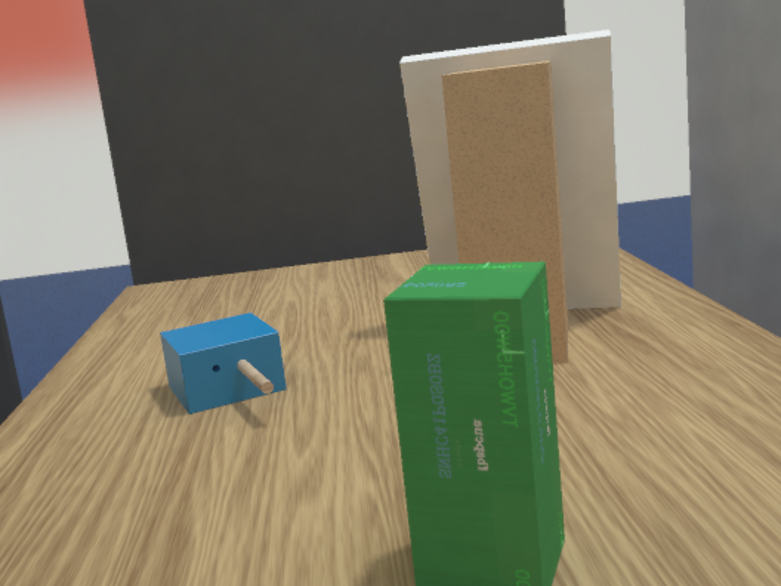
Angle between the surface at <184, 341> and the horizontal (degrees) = 0
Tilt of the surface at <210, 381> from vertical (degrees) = 0
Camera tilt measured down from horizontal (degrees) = 15
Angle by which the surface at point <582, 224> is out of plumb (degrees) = 14
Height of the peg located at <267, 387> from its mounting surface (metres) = 0.06
